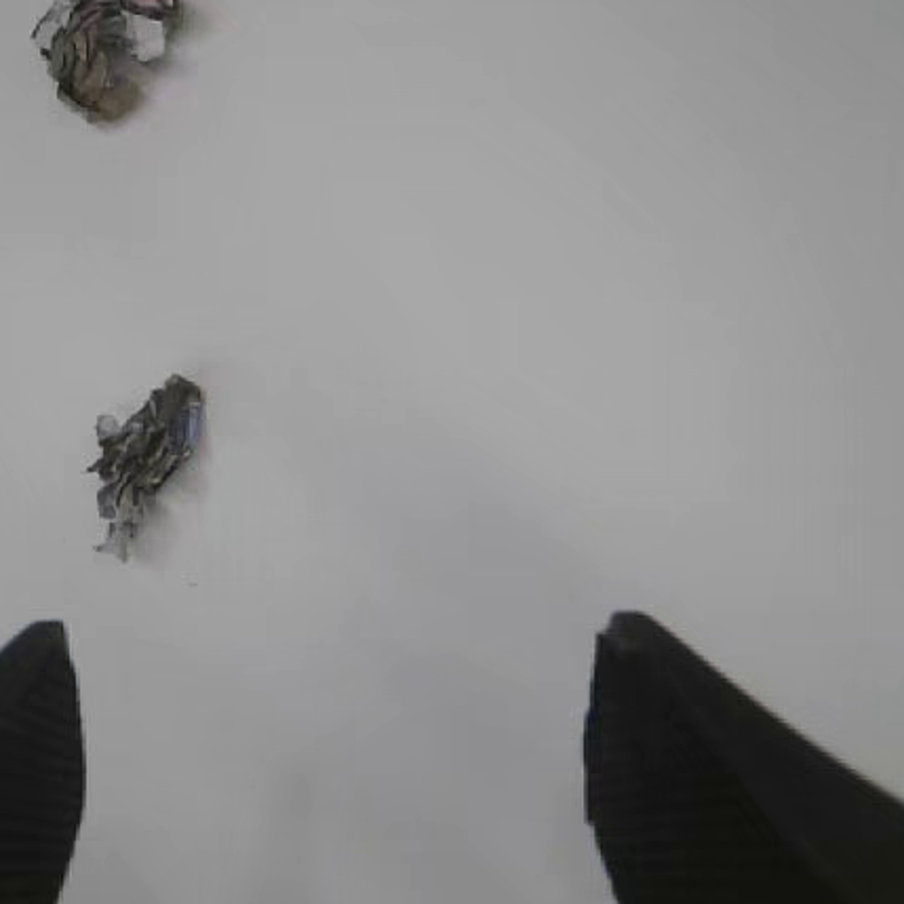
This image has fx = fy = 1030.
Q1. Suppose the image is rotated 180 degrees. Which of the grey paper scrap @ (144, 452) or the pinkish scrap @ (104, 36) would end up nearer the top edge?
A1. the grey paper scrap

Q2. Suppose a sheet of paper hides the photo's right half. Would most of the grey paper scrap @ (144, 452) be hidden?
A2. no

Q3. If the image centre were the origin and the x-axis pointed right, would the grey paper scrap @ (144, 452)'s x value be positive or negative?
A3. negative

